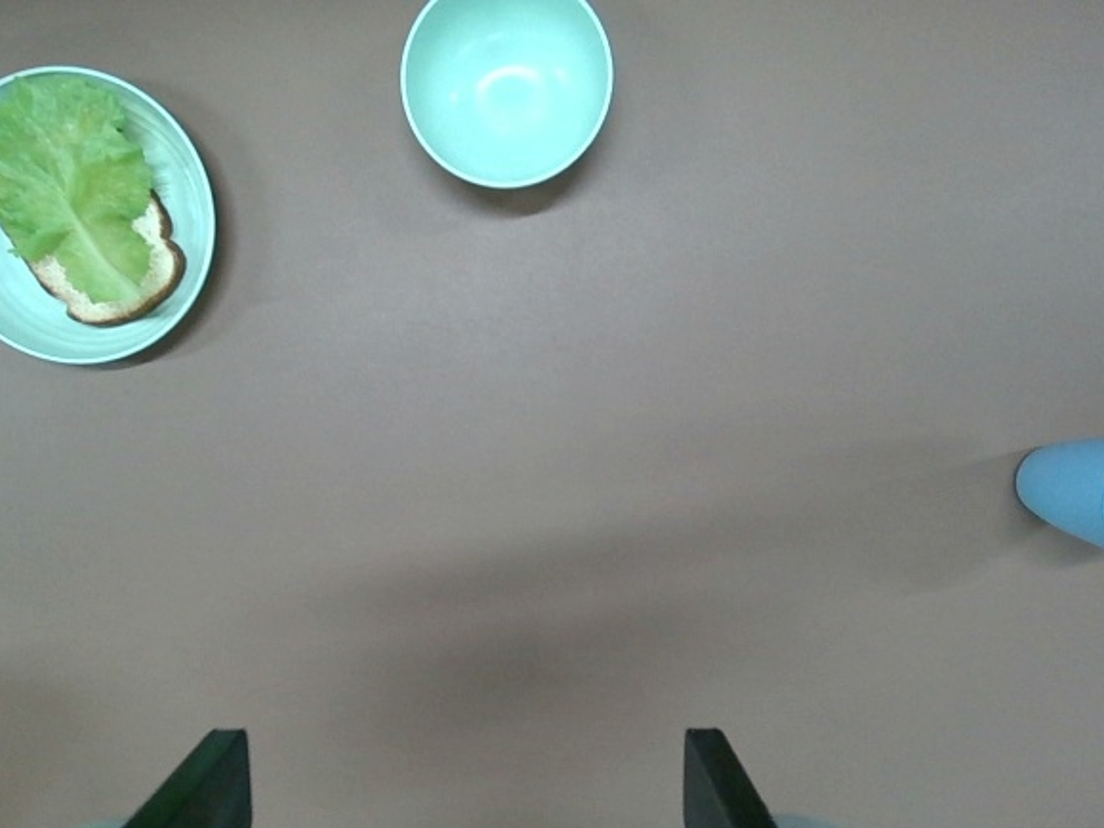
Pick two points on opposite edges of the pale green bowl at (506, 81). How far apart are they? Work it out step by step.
Physical size ~ 13.3 cm
Edge pixels: (403, 94), (611, 94)
Size in the image = 611 - 403 = 208 px
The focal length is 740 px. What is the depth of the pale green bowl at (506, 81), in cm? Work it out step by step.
Depth = focal length * physical size / size in the image = 740 * 13.3 / 208 = 47.3 cm
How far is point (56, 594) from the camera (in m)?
0.558
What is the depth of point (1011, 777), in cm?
56.8
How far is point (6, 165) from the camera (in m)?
0.488
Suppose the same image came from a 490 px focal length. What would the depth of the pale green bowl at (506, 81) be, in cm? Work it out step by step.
Depth = focal length * physical size / size in the image = 490 * 13.3 / 208 = 31.3 cm
